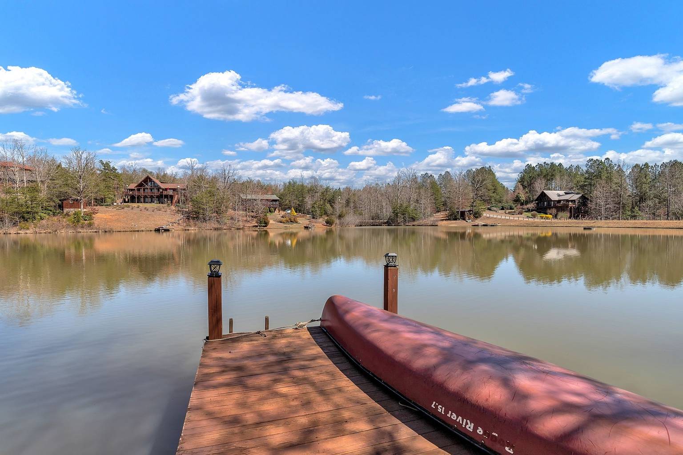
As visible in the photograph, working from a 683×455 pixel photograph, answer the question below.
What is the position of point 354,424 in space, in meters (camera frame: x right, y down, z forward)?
(0.13, 1.90, 3.62)

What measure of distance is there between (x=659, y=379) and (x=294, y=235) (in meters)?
42.4

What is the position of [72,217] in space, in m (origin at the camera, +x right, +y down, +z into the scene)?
(-34.64, -1.29, 48.50)

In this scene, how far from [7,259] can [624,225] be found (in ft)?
231

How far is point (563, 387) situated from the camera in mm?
3152

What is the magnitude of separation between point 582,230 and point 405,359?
59.4 meters

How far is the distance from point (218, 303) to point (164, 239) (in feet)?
116

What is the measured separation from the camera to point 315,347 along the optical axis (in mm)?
5953

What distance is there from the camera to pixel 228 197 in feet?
210

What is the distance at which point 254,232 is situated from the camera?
53594 mm

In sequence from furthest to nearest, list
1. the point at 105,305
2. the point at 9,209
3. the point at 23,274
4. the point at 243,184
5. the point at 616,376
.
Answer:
the point at 243,184 → the point at 9,209 → the point at 23,274 → the point at 105,305 → the point at 616,376

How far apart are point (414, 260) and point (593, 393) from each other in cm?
1844

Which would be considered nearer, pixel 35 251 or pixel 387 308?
pixel 387 308

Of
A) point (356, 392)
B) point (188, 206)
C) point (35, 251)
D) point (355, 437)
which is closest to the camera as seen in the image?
point (355, 437)

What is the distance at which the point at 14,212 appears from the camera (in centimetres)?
4453

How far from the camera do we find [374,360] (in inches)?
182

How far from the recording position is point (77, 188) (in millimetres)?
54219

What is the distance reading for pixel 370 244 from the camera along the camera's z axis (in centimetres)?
3294

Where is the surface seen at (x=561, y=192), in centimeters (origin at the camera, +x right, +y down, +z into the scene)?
(4561, -724, 7819)

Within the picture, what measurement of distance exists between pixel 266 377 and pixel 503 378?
2.83 m

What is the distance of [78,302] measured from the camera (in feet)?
38.3

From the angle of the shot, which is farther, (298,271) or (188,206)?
(188,206)
